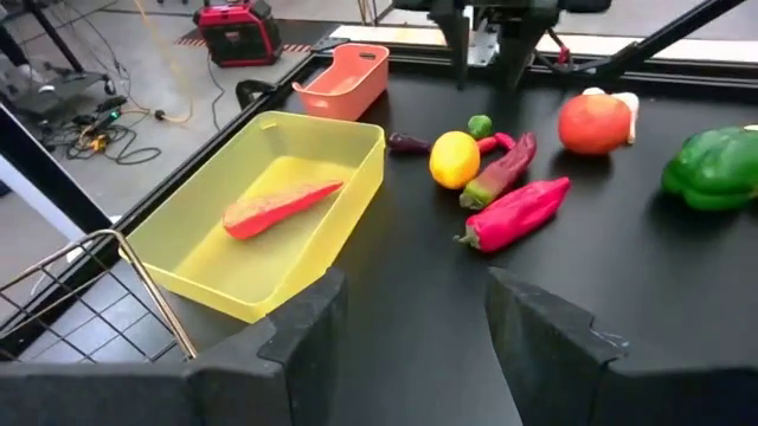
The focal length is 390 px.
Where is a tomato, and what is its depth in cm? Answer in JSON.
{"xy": [592, 122], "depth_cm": 42.8}
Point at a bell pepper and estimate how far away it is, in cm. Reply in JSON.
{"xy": [721, 168], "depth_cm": 35.1}
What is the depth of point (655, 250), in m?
0.364
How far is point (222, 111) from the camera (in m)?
2.482
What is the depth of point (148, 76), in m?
3.030
